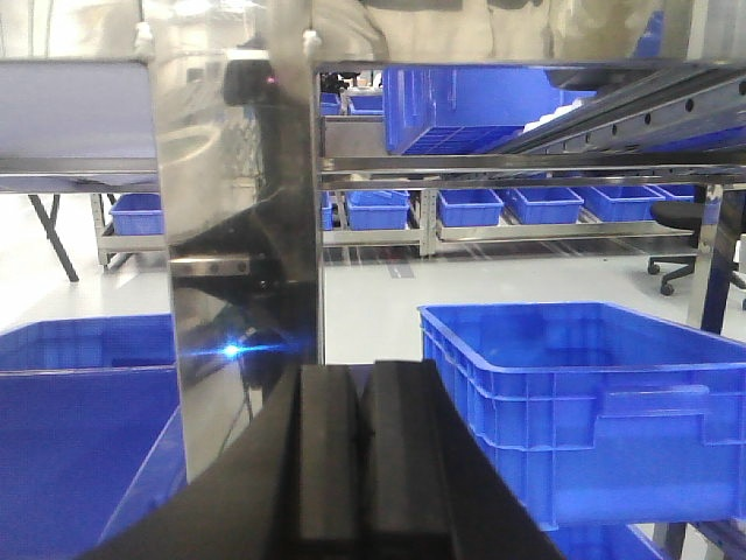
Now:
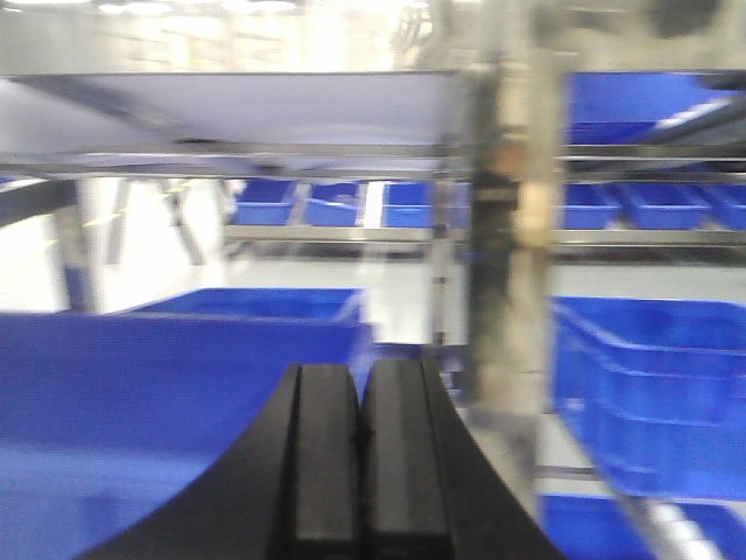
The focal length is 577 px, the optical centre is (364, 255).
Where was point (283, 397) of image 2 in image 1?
on the gripper
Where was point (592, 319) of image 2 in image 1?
[469, 330]
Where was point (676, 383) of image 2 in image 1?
[545, 406]
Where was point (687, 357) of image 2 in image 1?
[554, 378]
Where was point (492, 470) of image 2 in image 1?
on the gripper
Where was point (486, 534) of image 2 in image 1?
on the gripper
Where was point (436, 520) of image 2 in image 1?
on the gripper
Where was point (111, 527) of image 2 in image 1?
out of view
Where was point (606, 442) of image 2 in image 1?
hidden
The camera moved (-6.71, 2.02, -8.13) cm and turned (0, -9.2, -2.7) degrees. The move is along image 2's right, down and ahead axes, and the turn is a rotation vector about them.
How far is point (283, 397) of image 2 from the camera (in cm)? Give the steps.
In image 1: it moves with the camera, so can't triangulate
Depth by eye: about 10.5 cm
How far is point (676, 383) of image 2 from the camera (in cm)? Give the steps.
In image 1: (545, 406)
Lens distortion: small
With the camera's turn undone = (545, 406) rotated by (0, 9.2, 2.7) degrees = (645, 427)
Shift in y = 427 - 383 = 44 px
Pixels from centre = 427 - 255 = 172 px
Depth = (focal length * move down - pixels from centre * move ahead) / shift = (577 * 2.02 - 172 * (-8.13)) / 44 = (1165.54 - (-1398.36)) / 44 = 2563.9 / 44 = 58.3 cm
